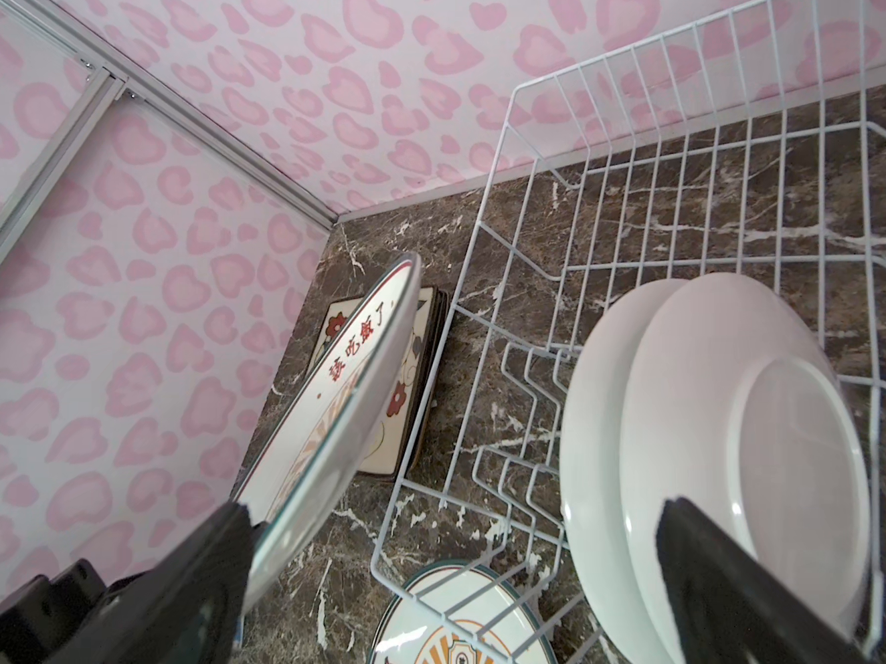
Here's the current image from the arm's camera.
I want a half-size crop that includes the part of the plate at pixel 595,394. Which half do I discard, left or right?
left
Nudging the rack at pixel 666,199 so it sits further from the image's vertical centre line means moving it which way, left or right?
right
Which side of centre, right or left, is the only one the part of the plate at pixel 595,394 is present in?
right
